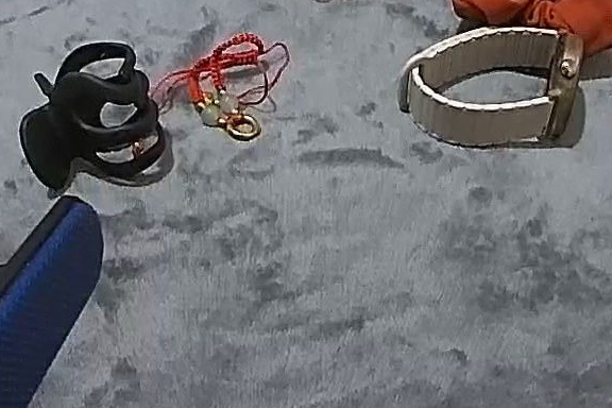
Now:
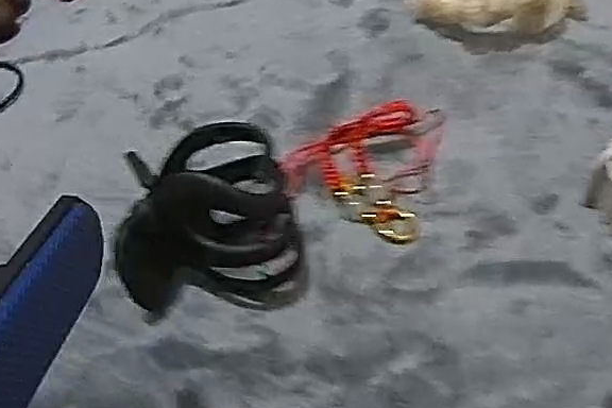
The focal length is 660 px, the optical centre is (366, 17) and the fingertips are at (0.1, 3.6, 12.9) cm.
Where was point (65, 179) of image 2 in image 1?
out of view
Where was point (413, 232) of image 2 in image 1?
[256, 131]
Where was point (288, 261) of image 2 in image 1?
[154, 146]
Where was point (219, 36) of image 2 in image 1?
[117, 2]
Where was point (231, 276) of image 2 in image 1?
[110, 161]
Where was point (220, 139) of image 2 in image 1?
[104, 56]
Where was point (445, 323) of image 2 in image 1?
[274, 194]
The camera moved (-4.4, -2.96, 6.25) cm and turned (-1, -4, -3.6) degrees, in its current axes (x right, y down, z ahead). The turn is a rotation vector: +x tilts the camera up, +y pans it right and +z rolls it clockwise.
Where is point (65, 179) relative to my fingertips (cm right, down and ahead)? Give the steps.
In image 1: out of view, so can't triangulate
Depth ~ 20.6 cm
Right of the camera ~ -10.4 cm
Down from the camera ~ 5.6 cm
Offset = (right, down, depth) - fingertips = (-10.4, 5.6, 20.6) - (0.1, 3.6, 12.9) = (-10.5, 2.0, 7.7) cm
Is that point where the fingertips would close? no
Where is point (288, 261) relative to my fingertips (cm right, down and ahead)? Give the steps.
In image 1: (154, 146)
Lens distortion: large, but it has little effect on this depth
With the camera's turn undone = (154, 146) rotated by (1, 4, 3.6) degrees = (197, 120)
Disparity in y = 120 - 261 = -141 px
Pixels from centre = 120 - 17 = 103 px
Depth = (focal length * move down - pixels from centre * move ahead) / disparity = (660 * (-2.96) - 103 * 6.25) / (-141) = (-1953.6 - 643.75) / (-141) = -2597.35 / (-141) = 18.4 cm
Right of the camera ~ -2.3 cm
Down from the camera ~ 7.2 cm
Offset = (right, down, depth) - fingertips = (-2.3, 7.2, 18.4) - (0.1, 3.6, 12.9) = (-2.4, 3.6, 5.5) cm
Is that point where the fingertips would close? no
